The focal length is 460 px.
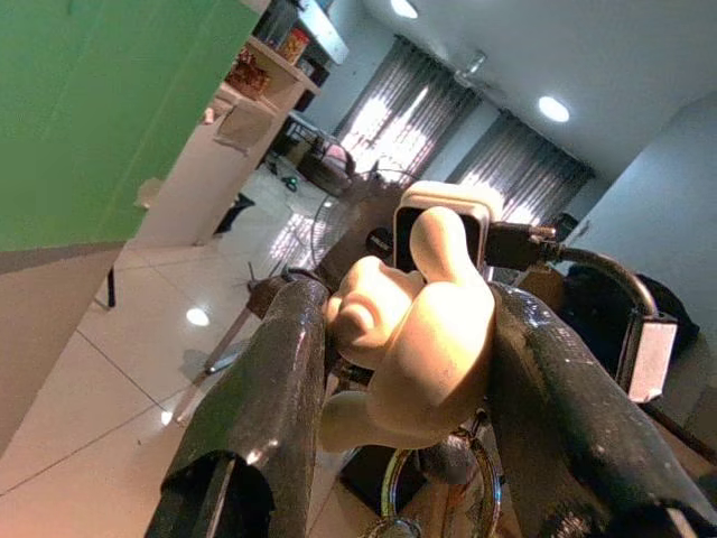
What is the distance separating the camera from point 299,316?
84 mm

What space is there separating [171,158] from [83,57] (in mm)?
197

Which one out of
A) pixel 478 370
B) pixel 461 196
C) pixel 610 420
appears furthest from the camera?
pixel 461 196

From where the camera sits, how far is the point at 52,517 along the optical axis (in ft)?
2.809

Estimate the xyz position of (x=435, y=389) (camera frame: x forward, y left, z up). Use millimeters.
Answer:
(82, -13, -21)

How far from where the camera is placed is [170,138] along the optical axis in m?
0.544

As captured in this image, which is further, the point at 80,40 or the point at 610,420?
the point at 80,40

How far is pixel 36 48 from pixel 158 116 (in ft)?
0.537

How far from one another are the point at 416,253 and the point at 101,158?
0.478 metres

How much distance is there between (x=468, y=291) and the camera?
91mm

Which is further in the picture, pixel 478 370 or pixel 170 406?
pixel 170 406

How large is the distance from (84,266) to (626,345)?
62.6 cm

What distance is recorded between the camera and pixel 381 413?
9.0 cm

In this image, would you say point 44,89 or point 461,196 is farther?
point 44,89

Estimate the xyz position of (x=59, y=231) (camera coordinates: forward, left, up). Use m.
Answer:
(0.491, 0.323, 0.044)

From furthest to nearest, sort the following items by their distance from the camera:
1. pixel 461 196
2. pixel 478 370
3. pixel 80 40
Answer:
pixel 80 40 → pixel 461 196 → pixel 478 370

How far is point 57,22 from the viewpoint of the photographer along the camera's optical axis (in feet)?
1.119

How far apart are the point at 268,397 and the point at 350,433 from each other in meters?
0.042

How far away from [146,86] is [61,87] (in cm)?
9.4

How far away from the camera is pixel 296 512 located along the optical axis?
0.065 metres

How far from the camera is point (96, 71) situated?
0.395 meters

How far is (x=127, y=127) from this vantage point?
0.473m

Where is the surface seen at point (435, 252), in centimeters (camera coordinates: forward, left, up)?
(9.6, -1.5, 0.4)
